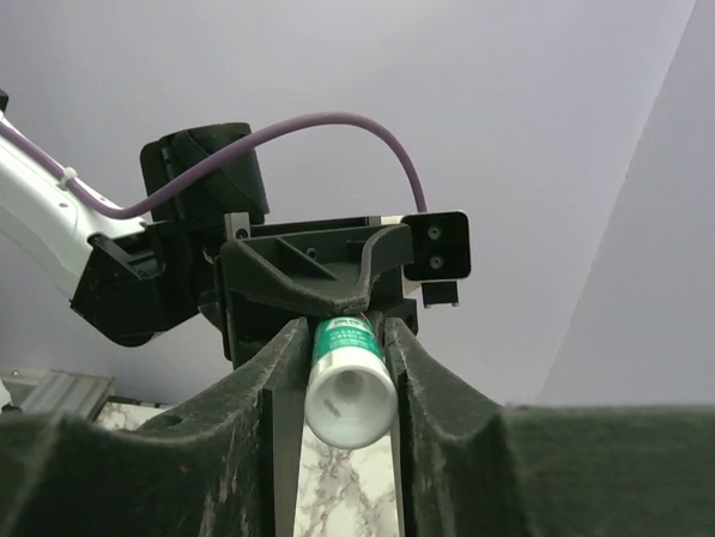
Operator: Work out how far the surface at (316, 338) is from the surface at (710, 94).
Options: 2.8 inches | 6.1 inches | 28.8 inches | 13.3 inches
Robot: 28.8 inches
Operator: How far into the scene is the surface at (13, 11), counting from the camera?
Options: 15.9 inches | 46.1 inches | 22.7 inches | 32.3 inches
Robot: 22.7 inches
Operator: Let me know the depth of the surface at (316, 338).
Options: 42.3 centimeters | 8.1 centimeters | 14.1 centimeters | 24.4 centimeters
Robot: 14.1 centimeters
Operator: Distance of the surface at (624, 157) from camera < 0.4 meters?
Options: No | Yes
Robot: No
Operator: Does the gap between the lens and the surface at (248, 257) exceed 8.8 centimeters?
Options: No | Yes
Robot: Yes
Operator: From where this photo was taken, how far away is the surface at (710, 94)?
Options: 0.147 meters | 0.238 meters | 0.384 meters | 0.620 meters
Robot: 0.620 meters
